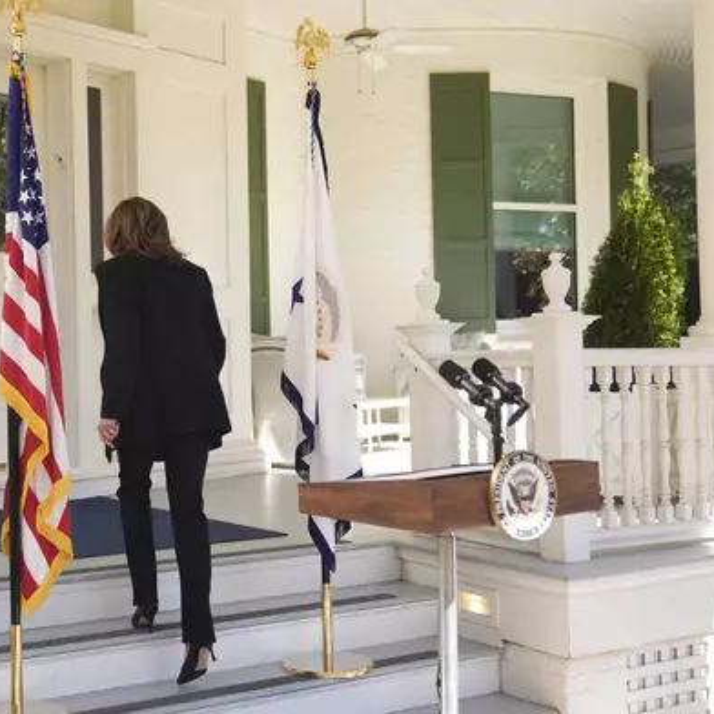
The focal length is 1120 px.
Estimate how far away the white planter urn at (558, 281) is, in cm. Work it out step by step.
Edges: (556, 251), (556, 312)
True span across the line of sight ≈ 22.8 cm
Apparent span = 312 - 251 = 61 px
Depth = focal length × true span / apparent span = 1120 × 22.8 / 61 = 418.6 cm
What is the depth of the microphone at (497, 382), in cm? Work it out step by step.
Edges: (473, 362), (528, 408)
True span across the line of sight ≈ 22.3 cm
Apparent span = √((528 - 473)² + (408 - 362)²) = 72 px
Depth = focal length × true span / apparent span = 1120 × 22.3 / 72 = 346.9 cm
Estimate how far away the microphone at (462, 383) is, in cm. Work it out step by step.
Edges: (439, 365), (487, 403)
True span across the line of sight ≈ 19.2 cm
Apparent span = √((487 - 439)² + (403 - 365)²) = 61 px
Depth = focal length × true span / apparent span = 1120 × 19.2 / 61 = 352.5 cm
